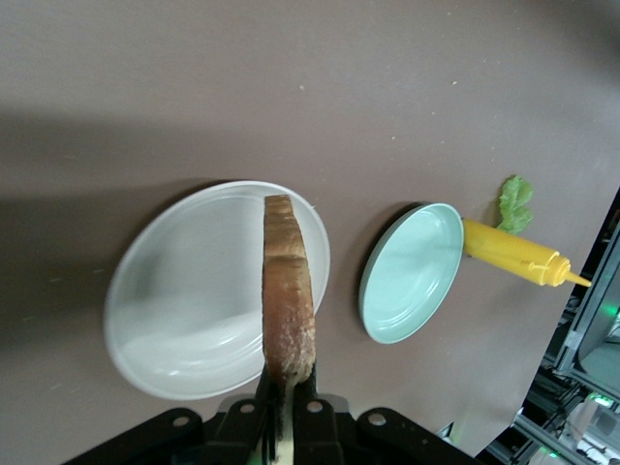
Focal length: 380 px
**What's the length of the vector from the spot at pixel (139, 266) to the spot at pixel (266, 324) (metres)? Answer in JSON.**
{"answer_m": 0.187}

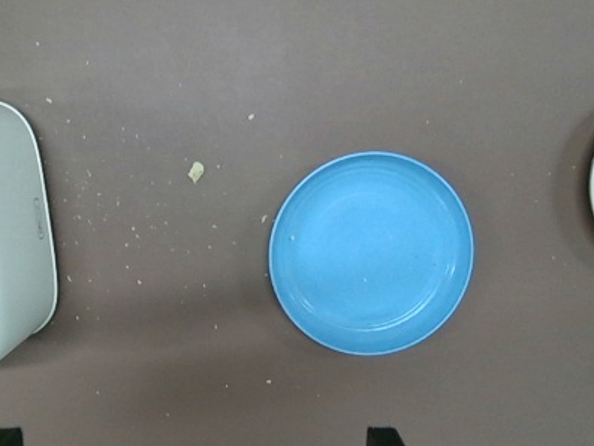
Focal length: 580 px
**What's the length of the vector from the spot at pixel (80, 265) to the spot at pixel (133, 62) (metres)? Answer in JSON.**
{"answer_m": 0.207}

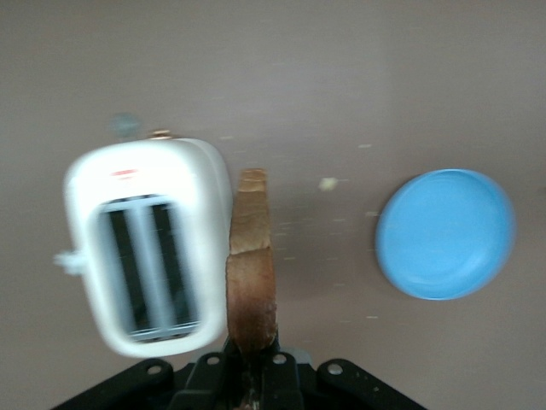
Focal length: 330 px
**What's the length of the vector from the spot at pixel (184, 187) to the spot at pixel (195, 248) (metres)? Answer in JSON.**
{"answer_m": 0.060}

